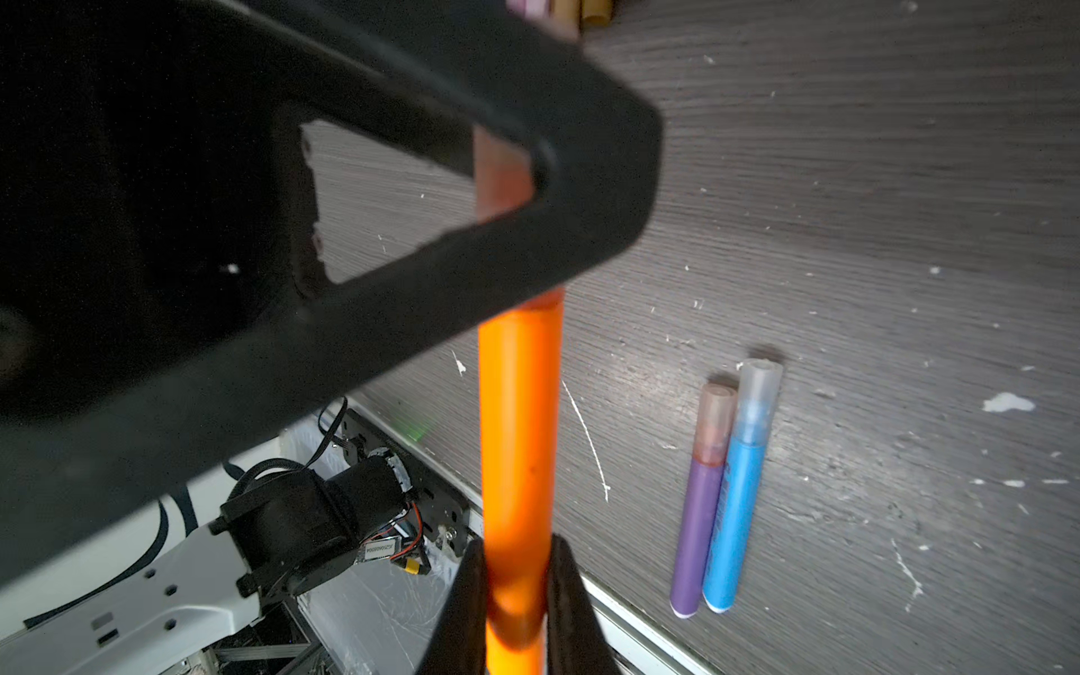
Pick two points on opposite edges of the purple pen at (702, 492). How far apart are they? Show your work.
True span ≈ 13.2 cm
Edge pixels: (682, 617), (720, 385)
Apparent span = √((720 - 682)² + (617 - 385)²) = 235 px
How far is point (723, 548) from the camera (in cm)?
19.4
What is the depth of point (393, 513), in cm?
36.1
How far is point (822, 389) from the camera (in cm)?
16.5
